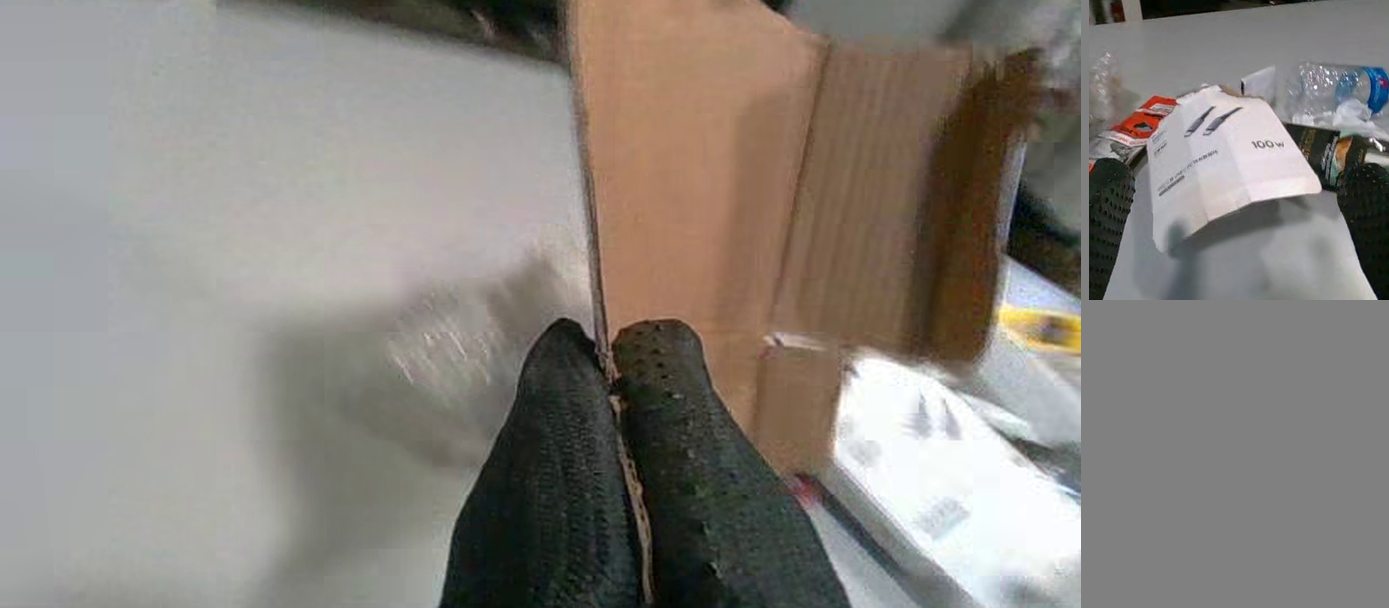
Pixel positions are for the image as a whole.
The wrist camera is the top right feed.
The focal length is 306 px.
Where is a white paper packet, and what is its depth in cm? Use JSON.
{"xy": [1226, 156], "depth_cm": 18.2}
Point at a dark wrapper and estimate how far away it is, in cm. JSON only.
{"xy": [1335, 152], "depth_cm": 20.8}
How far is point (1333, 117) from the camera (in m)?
0.248
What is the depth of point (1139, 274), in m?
0.171
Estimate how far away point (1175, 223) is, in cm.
16.9
